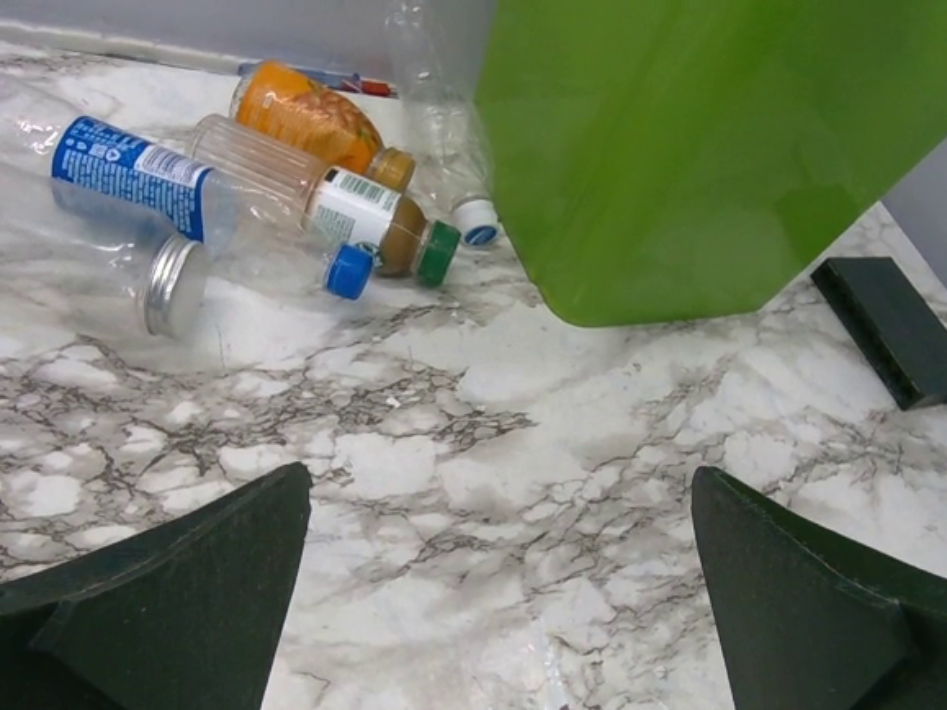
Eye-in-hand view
Assuming x increases rightward, does the bottle at 278,98 have a smaller x-coordinate than the image's centre pixel? Answer: yes
Facing the camera, which way do I nudge the bottle at 278,98 so it gets nearer the marble, my left or right? Answer: left
